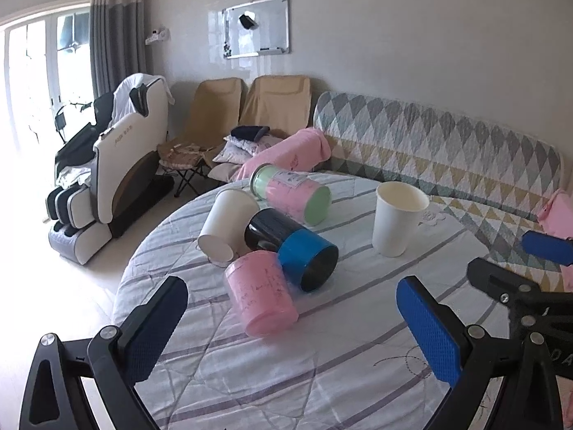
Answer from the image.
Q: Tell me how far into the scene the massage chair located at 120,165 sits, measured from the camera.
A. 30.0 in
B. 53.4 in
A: B
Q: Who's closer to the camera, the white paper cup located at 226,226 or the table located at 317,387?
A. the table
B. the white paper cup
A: A
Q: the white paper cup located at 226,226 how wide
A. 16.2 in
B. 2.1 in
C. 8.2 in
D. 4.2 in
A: B
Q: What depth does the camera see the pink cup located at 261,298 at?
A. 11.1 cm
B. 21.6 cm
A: B
